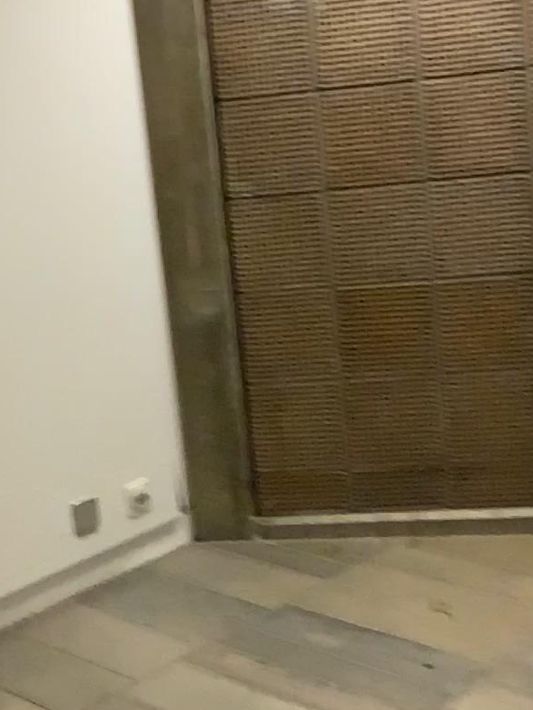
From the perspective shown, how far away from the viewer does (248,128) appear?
369 cm

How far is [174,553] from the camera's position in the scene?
3.88 meters

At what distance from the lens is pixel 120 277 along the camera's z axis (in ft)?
12.0

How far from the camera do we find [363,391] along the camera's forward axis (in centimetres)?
383

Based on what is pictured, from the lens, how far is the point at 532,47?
3.56m

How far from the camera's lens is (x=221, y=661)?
10.8ft

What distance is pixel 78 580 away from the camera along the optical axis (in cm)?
366

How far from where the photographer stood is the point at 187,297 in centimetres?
380

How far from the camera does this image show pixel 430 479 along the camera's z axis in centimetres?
387
